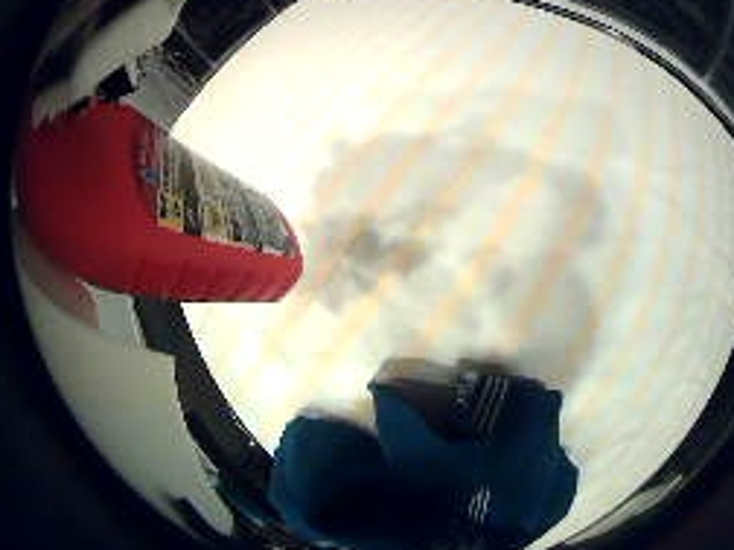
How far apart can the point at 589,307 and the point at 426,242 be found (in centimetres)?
17.9

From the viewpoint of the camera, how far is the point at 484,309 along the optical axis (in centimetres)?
19.1

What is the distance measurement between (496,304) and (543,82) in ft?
0.988

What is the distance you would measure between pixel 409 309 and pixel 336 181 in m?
0.176

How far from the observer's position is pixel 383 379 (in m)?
0.225

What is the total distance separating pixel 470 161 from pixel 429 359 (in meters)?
0.210

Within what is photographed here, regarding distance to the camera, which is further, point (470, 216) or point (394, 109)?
point (394, 109)

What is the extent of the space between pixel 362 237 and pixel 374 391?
153 mm

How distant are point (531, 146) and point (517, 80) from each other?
0.397 feet

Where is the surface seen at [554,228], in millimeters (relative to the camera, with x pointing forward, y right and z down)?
(163, 181, -33)

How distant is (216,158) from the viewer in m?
0.395

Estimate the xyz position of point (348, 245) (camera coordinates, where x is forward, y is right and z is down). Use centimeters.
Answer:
(24.8, -2.2, -3.2)

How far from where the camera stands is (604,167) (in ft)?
0.433

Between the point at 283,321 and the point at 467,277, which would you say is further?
the point at 283,321

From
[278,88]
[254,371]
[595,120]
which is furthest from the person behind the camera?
[278,88]

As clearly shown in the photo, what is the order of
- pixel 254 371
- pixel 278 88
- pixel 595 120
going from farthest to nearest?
pixel 278 88 > pixel 254 371 > pixel 595 120

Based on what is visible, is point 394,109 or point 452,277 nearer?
point 452,277

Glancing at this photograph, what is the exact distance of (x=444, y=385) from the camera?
0.662 ft

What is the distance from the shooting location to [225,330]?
12.63 inches

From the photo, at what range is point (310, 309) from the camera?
26.2cm

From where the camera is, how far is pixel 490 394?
0.520 feet

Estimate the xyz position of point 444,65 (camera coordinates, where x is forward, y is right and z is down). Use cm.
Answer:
(21.2, 10.7, -30.6)

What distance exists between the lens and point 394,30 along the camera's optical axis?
0.254m
